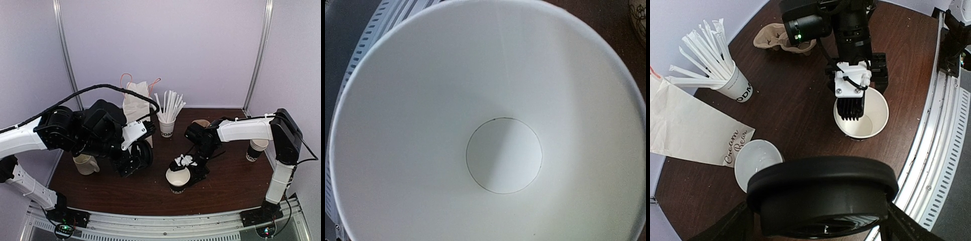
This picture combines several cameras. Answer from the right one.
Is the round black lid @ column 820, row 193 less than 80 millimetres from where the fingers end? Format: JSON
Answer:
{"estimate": true}
